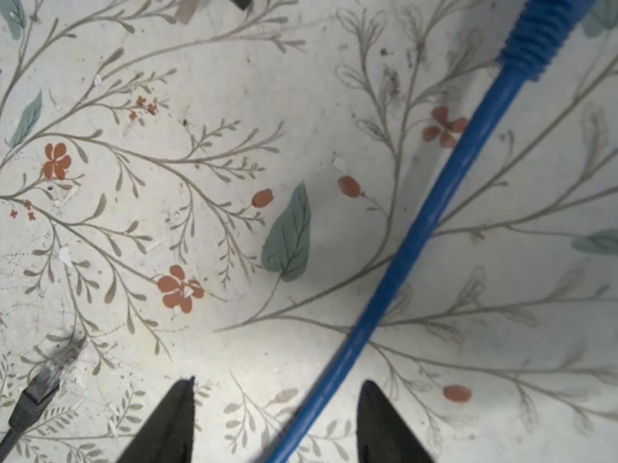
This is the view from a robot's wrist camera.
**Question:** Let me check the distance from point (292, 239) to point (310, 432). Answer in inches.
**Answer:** 2.7

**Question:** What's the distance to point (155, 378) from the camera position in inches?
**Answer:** 5.6

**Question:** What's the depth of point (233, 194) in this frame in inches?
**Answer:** 4.9

